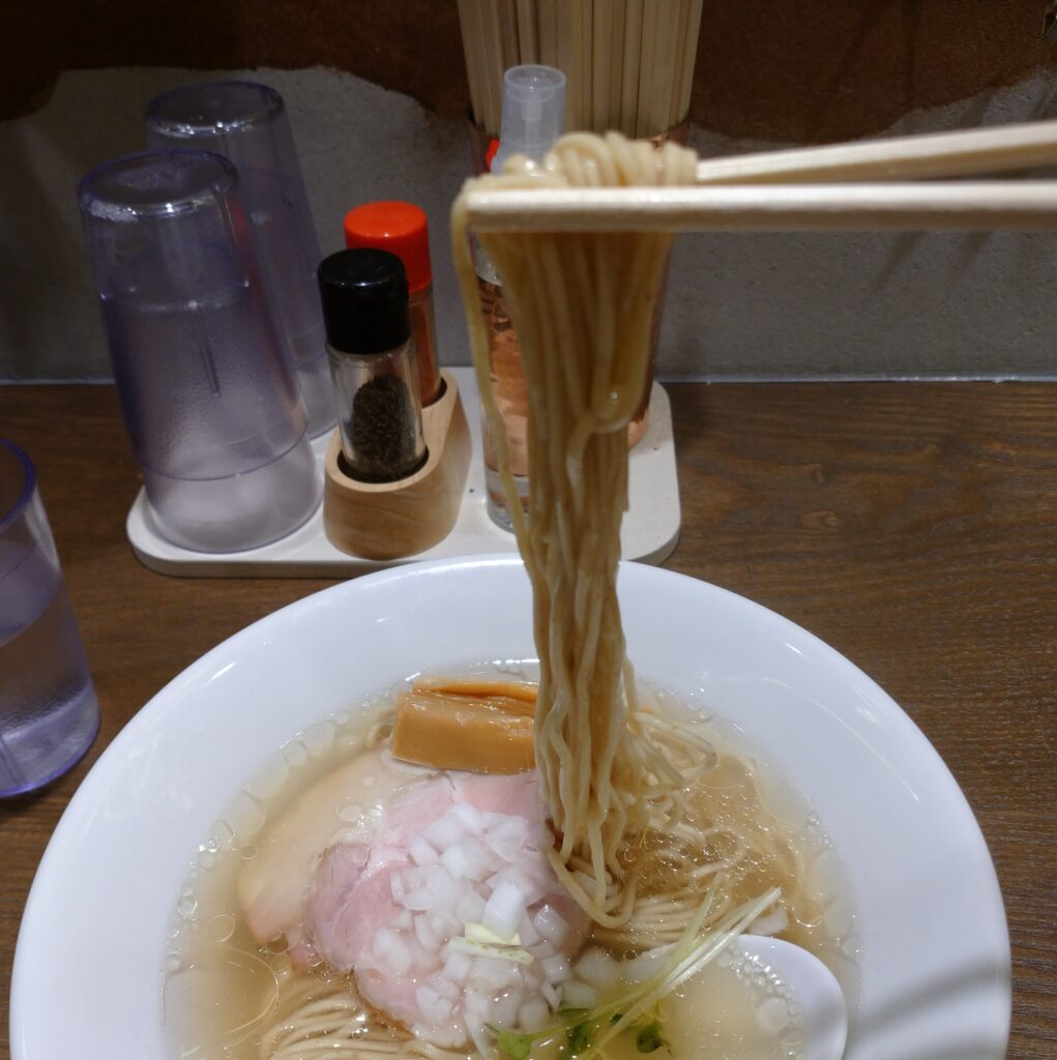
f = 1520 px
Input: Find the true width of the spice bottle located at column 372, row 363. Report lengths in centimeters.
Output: 3.0 cm
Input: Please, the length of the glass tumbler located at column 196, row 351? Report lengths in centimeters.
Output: 14.7 cm
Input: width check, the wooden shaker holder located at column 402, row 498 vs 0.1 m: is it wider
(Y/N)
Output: N
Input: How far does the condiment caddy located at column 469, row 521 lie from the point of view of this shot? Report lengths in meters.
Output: 0.594 m
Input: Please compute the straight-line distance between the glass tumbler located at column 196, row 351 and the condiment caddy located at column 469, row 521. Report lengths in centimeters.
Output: 12.4 cm
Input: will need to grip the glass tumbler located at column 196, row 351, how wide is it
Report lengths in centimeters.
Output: 6.2 cm
